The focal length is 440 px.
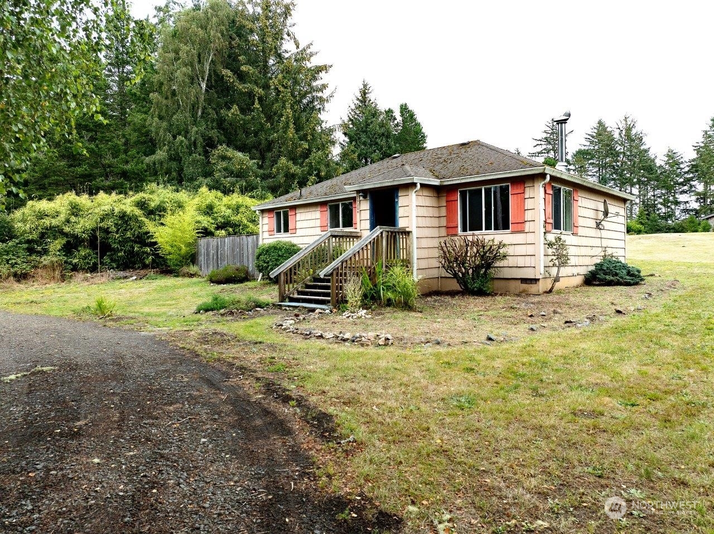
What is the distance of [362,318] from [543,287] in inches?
208

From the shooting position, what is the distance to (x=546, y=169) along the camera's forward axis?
10.3 m

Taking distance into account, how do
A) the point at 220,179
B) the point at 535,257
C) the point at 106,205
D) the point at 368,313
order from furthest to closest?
the point at 220,179
the point at 106,205
the point at 535,257
the point at 368,313

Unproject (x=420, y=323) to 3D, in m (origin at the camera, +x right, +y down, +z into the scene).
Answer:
(1.14, 1.01, 7.85)

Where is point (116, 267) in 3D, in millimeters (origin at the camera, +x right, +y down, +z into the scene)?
(-10234, 12, 18703)

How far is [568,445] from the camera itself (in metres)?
3.13

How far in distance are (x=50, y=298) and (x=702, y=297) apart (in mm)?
16723

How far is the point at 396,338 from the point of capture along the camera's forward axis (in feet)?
21.9

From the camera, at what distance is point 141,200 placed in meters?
19.4

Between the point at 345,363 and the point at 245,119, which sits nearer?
the point at 345,363

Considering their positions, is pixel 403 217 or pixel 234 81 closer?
pixel 403 217

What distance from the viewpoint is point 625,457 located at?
2930mm

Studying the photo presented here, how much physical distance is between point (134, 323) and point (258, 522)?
754 centimetres

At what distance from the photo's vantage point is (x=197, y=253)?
61.0 ft

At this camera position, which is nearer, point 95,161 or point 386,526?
point 386,526

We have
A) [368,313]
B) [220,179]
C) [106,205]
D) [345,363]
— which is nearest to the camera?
[345,363]

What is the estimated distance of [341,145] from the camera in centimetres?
3234

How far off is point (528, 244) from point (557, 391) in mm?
7462

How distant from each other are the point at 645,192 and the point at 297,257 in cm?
4529

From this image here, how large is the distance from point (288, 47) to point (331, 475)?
31.9m

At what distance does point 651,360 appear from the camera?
5.05 meters

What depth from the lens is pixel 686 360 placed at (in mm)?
4969

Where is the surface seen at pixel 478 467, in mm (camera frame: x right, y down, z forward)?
(789, 1302, 2848)
